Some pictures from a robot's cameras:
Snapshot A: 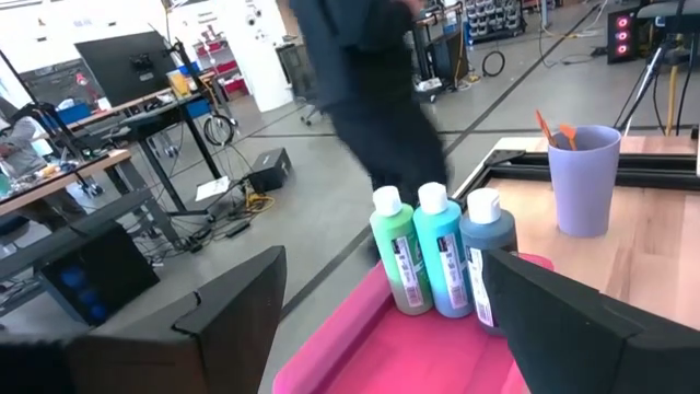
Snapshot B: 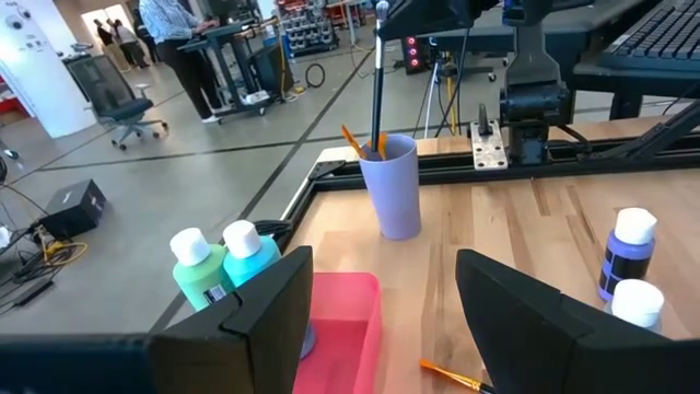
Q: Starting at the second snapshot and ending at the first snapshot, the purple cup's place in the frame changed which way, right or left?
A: right
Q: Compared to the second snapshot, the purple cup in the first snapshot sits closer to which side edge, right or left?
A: right
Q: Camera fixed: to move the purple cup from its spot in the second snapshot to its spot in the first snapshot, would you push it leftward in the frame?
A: no
